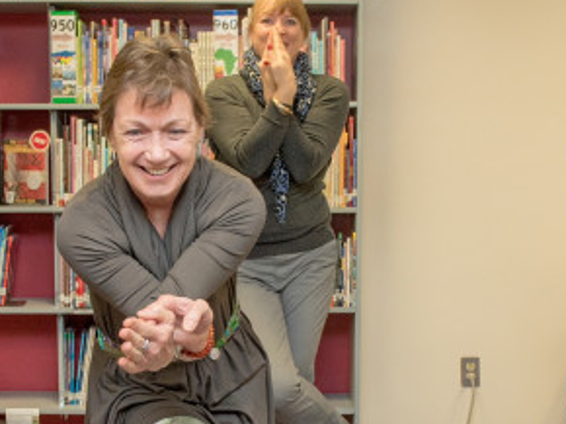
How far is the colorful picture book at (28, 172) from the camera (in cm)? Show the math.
Edges: (36, 130), (35, 205)
True size ≈ 29.2 cm
Size in pixels = sqrt((36 - 35)^2 + (205 - 130)^2) = 75 px
Focal length ≈ 1190 px
Depth = focal length * true size / size in pixels = 1190 * 29.2 / 75 = 463.3 cm
